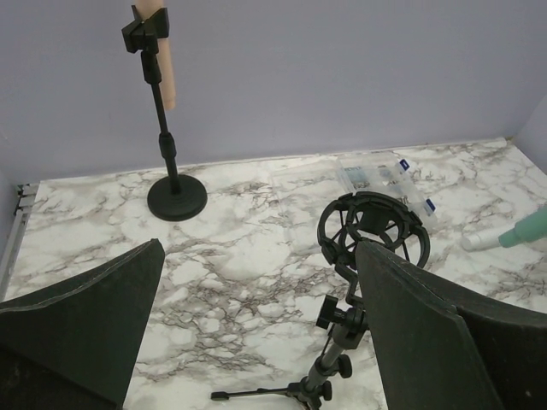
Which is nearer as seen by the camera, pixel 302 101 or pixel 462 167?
pixel 302 101

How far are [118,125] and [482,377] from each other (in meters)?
0.66

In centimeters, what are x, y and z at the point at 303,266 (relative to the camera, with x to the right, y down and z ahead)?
(4.7, 9.7, 56.5)

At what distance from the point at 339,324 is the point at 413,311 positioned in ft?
0.51

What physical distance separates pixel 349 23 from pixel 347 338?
20.58 inches

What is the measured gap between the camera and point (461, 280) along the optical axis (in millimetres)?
576

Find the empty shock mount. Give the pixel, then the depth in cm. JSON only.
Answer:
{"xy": [373, 224], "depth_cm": 29.9}

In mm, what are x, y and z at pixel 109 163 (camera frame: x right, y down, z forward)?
(-329, -90, 660)

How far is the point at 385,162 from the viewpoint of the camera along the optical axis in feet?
2.49

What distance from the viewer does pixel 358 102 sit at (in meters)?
0.69

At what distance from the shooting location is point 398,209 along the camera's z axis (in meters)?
0.29

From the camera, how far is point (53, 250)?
0.54 metres

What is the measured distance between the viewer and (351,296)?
0.825ft

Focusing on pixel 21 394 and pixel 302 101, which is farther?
pixel 302 101

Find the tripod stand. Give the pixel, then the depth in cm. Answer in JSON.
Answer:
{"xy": [332, 320], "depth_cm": 23.6}

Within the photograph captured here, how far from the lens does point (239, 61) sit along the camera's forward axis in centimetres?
56.9

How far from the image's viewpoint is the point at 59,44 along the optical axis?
48.6cm

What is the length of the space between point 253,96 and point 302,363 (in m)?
0.46

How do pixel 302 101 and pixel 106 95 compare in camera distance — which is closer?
pixel 106 95
